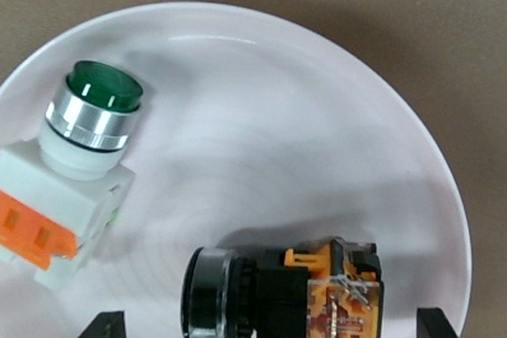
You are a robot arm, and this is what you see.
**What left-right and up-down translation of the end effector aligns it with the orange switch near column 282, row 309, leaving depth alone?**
Right by 0.004 m, up by 0.003 m

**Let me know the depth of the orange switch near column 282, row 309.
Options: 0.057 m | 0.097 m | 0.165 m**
0.165 m

